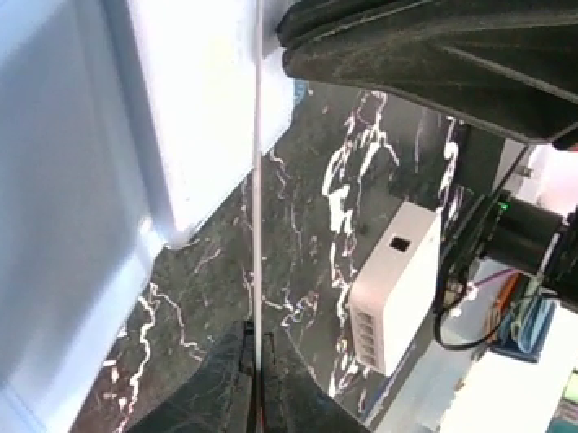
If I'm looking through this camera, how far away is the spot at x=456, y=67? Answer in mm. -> 189 mm
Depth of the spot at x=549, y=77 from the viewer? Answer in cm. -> 18 cm
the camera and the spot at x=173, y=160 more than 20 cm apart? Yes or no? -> no
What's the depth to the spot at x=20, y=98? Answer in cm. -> 12 cm
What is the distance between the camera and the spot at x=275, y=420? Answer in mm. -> 89 mm
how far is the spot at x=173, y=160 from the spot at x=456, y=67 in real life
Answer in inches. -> 3 in
